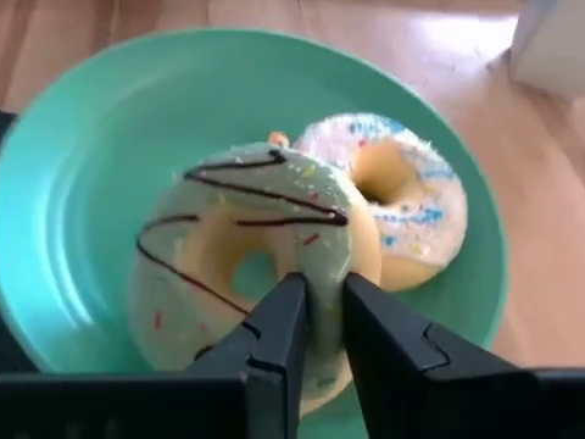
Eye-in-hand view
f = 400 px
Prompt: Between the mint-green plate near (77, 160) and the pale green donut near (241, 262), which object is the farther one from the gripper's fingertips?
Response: mint-green plate

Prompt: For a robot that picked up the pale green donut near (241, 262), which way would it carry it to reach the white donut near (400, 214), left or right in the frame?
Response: right

